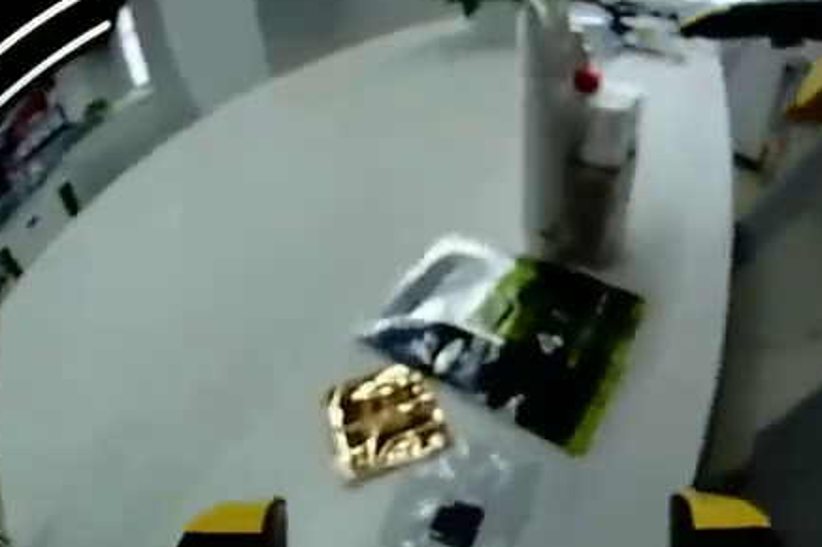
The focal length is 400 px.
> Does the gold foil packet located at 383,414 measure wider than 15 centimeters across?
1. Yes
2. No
2
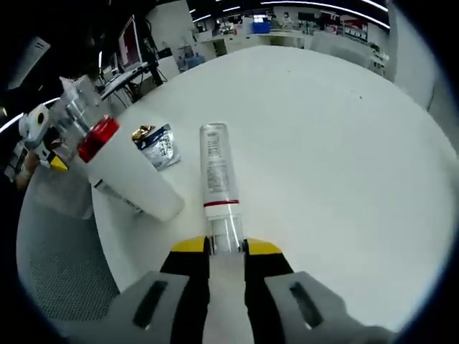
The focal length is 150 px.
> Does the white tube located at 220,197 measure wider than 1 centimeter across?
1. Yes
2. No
1
